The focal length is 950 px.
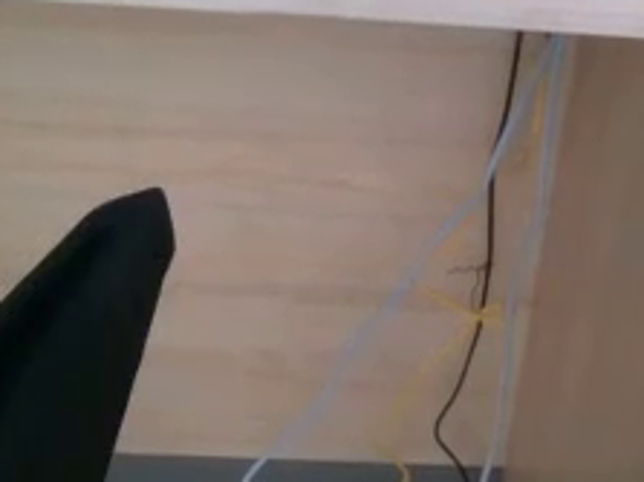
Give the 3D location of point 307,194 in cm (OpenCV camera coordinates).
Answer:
(-1.1, -4.7, 98.2)

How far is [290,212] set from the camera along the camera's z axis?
3.279ft

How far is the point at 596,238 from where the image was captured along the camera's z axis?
2.249ft

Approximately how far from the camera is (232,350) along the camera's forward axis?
3.794 feet

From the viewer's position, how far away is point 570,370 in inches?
30.36

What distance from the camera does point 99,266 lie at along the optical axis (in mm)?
117

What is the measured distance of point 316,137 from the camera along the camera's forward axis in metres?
0.93

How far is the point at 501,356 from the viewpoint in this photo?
1090 millimetres

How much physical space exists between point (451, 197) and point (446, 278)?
0.11 meters

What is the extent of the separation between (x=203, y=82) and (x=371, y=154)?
169 mm

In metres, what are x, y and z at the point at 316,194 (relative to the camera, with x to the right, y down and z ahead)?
(-0.002, -0.047, 0.980)

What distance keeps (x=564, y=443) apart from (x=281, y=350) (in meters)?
0.45

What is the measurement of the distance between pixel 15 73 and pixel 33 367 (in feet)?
2.87

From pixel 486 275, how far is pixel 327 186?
0.19m

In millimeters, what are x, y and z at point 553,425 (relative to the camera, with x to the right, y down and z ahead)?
(209, 167, 843)

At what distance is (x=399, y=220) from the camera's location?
0.99 m

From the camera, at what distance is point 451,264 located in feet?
3.33

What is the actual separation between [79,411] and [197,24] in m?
0.80
